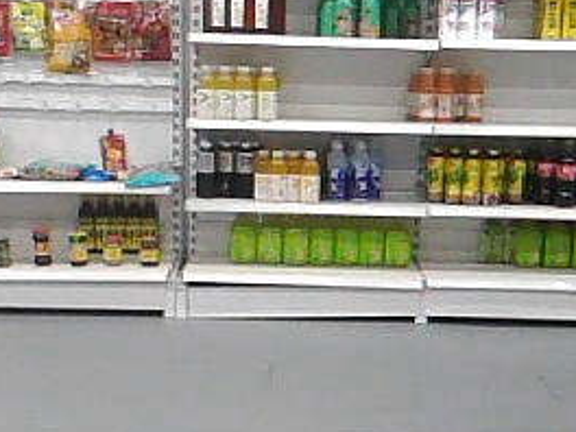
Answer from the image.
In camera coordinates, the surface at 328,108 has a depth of 412 cm.
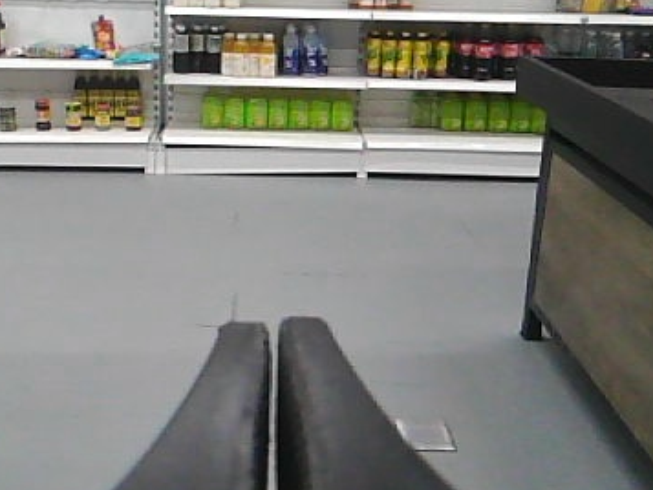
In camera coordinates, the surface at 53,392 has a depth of 207 cm.
